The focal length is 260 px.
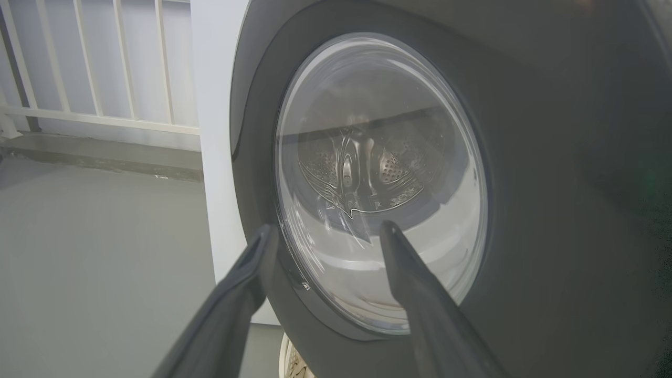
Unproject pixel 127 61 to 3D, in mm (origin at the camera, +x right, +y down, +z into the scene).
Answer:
(-860, -502, 1054)

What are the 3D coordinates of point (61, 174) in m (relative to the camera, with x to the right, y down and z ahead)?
(-1.262, -0.034, 1.152)

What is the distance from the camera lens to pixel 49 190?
1016 millimetres

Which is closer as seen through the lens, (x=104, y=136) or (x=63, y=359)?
(x=63, y=359)

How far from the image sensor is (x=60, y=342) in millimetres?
505

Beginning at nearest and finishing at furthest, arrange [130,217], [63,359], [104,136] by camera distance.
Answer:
[63,359]
[130,217]
[104,136]

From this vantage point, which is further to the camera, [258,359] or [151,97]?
[151,97]

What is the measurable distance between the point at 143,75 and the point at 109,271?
2.700 ft

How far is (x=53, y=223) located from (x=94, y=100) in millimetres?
583

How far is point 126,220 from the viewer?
0.907m

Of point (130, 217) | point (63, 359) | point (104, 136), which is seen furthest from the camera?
point (104, 136)

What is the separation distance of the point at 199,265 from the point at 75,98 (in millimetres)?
1049

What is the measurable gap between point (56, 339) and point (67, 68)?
44.80 inches

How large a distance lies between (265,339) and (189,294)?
0.246m

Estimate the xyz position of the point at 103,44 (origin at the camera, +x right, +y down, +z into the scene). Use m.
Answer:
(-0.944, -0.561, 1.023)

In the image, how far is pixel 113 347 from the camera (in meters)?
0.516

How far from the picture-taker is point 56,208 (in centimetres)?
91.6

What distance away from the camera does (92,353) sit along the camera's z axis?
1.631 ft

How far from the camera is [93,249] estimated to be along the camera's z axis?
0.762m

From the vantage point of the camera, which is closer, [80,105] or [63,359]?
[63,359]

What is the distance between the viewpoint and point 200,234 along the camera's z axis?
2.904ft

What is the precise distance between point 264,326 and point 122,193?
0.899 m

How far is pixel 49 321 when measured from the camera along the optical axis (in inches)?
21.26
